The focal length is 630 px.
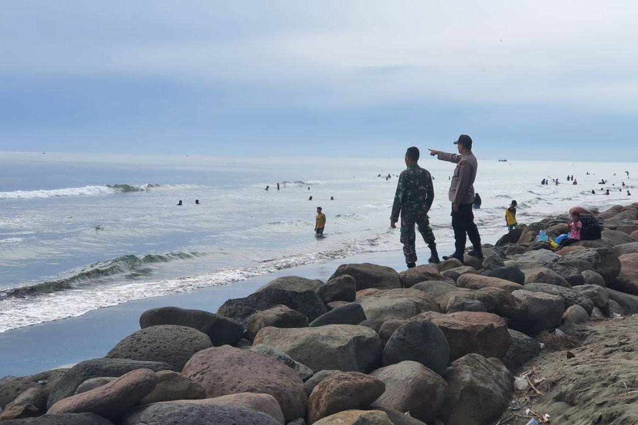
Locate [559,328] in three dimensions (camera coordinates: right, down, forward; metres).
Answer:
(2.12, 1.02, 5.59)

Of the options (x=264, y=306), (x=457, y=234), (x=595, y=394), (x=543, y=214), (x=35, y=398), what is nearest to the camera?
(x=595, y=394)

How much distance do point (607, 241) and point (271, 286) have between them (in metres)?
6.36

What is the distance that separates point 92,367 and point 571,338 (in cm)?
380

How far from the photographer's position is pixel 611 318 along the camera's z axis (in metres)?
6.12

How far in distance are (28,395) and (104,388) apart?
5.04ft

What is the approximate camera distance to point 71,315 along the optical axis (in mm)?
10391

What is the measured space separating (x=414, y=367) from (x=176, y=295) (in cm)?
866

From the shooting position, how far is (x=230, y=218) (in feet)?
106

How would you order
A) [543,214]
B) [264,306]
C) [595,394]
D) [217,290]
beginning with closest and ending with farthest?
1. [595,394]
2. [264,306]
3. [217,290]
4. [543,214]

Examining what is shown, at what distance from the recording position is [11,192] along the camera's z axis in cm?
5191

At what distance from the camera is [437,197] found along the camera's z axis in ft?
159

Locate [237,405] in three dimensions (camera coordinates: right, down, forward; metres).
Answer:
(-0.43, 1.01, 3.34)

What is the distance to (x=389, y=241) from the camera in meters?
20.9

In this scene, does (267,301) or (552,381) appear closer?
(552,381)

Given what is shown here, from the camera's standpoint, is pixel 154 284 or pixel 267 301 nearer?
pixel 267 301

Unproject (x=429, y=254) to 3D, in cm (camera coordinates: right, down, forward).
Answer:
(273, 103, 1571)

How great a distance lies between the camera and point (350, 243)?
20.4m

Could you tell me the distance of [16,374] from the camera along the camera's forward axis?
23.5 ft

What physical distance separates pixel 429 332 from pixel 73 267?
14173mm

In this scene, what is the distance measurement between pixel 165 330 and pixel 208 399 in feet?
4.95

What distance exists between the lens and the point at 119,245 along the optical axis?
22.1 meters

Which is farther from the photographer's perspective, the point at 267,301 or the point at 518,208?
the point at 518,208
